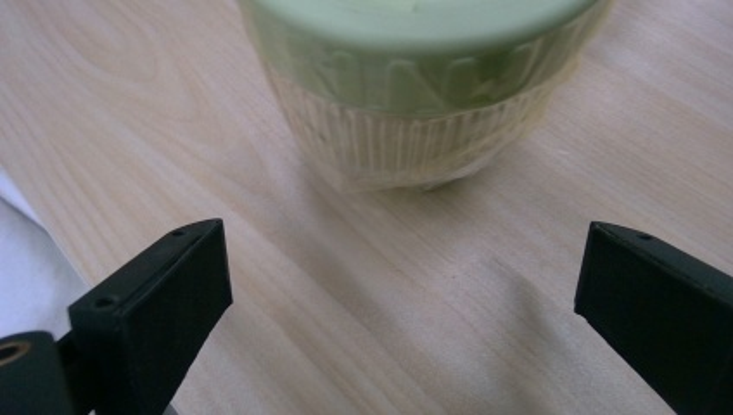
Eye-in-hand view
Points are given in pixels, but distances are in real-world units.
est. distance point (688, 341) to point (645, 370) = 0.5 inches
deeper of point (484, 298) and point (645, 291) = point (484, 298)
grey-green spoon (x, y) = no grey-green spoon in view
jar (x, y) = (415, 95)
